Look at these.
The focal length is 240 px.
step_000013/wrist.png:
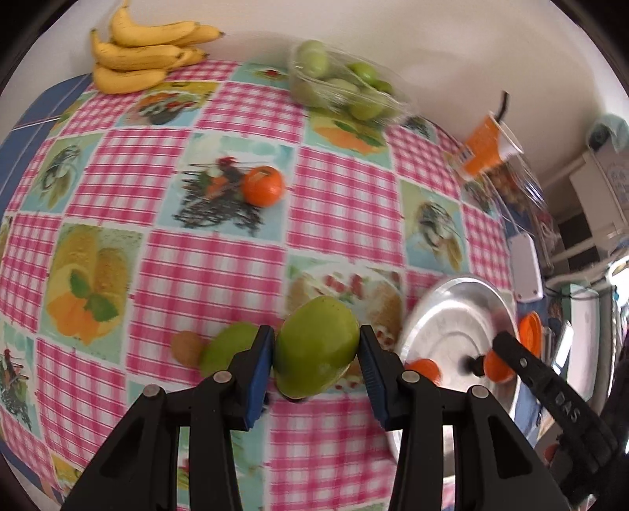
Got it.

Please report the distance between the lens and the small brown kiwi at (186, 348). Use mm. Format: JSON {"result_mm": 140}
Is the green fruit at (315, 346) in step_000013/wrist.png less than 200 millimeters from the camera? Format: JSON {"result": true}
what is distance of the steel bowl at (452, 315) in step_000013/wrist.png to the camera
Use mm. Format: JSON {"result_mm": 236}
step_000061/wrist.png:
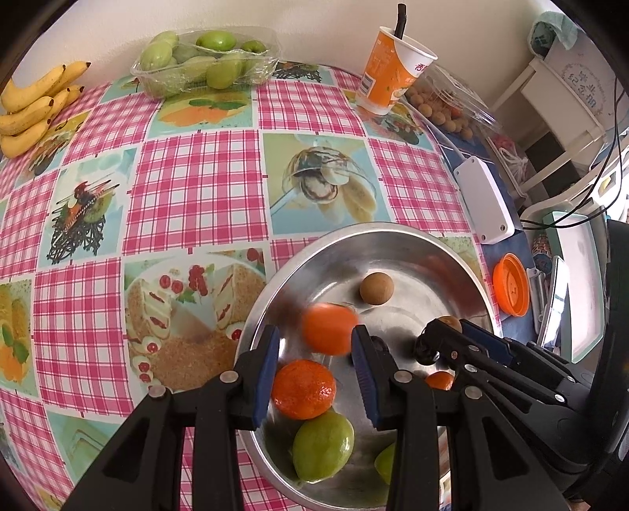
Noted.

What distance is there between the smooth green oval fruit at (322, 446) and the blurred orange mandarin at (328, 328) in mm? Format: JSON {"result_mm": 77}
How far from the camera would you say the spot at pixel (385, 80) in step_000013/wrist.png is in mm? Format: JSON {"result_mm": 290}
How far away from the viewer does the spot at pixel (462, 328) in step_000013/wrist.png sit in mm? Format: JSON {"result_mm": 237}
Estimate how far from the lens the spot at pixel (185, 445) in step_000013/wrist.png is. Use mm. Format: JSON {"result_mm": 131}
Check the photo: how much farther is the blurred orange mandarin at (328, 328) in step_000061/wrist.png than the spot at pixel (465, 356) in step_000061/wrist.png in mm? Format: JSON {"result_mm": 38}
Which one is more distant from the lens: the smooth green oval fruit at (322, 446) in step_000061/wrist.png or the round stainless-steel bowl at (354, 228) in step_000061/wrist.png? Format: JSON {"result": "round stainless-steel bowl"}
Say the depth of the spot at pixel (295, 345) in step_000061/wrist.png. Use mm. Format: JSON {"result_mm": 164}
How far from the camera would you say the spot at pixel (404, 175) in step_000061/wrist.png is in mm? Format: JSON {"result_mm": 246}
